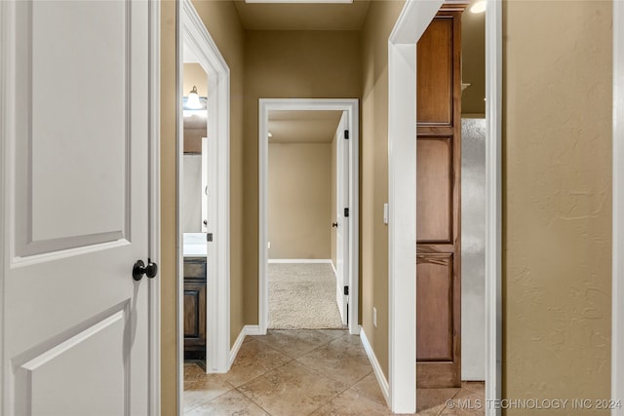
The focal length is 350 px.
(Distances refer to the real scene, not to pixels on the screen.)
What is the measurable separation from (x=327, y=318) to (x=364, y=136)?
1.85 meters

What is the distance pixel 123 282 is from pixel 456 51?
2.27 meters

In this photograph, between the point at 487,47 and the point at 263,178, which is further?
the point at 263,178

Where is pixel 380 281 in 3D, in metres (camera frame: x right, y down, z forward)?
(0.46, 0.49, 2.36)

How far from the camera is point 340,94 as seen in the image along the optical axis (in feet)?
10.5

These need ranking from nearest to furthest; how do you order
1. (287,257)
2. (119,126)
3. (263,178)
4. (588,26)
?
(588,26) → (119,126) → (263,178) → (287,257)

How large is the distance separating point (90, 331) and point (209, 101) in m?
1.83

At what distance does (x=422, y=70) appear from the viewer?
2.25m

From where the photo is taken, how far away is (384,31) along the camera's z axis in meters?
2.23

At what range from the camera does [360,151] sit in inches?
124

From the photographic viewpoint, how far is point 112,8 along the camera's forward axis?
1.05 metres

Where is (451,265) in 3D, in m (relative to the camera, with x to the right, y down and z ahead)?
(0.90, 0.37, 2.25)

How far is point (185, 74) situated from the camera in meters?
3.14

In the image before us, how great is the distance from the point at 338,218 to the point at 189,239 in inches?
60.4

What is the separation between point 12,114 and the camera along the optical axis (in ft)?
2.39

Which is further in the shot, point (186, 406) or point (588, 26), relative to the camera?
point (186, 406)

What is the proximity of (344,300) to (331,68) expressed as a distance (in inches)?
85.5

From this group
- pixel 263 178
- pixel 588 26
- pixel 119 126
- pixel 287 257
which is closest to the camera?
pixel 588 26

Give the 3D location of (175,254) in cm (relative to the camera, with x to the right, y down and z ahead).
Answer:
(-61, 21, 156)

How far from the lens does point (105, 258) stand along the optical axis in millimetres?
1017

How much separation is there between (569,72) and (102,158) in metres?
1.17

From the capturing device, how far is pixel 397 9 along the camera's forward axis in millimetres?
1925

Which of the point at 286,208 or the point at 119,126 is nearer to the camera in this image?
the point at 119,126
